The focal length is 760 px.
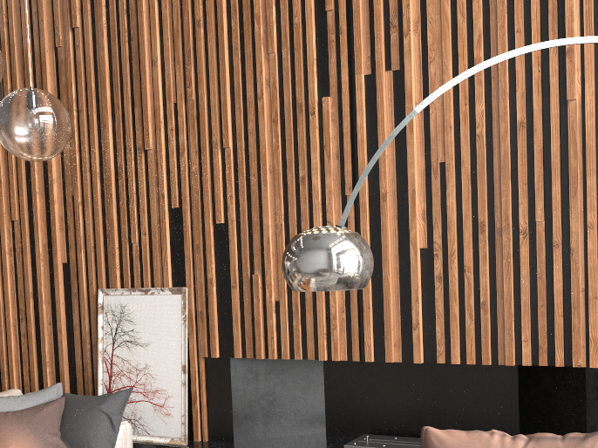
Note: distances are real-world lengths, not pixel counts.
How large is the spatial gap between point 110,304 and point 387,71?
2381mm

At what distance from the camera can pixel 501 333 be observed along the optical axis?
3935 millimetres

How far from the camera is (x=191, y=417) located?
4.88m

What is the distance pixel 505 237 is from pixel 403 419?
1433 mm

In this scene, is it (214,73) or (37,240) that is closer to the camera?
(214,73)

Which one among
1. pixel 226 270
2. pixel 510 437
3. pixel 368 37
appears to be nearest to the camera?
pixel 510 437

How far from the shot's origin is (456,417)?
14.8 feet

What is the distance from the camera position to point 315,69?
14.7 feet

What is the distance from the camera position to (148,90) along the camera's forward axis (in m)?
5.04

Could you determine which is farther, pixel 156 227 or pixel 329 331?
pixel 156 227

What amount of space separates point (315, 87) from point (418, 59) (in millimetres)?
627

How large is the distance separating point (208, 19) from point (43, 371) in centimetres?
269

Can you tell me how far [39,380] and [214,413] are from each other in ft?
4.91

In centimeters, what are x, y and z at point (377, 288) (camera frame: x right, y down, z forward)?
(44, 36, 429)

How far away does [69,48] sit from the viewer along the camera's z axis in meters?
5.36

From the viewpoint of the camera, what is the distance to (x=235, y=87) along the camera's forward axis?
4.74 metres

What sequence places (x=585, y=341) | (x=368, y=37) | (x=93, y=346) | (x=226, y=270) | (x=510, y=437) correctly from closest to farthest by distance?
(x=510, y=437) → (x=585, y=341) → (x=368, y=37) → (x=226, y=270) → (x=93, y=346)

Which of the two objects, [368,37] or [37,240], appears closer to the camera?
[368,37]

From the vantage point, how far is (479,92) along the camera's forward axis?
4.02 meters

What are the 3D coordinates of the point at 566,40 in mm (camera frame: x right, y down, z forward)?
(915, -625, 2644)

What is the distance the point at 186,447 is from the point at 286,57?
2.43 meters

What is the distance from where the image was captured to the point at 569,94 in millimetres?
3787

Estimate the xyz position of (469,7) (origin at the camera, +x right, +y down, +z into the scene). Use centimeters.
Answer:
(89, -113, 409)
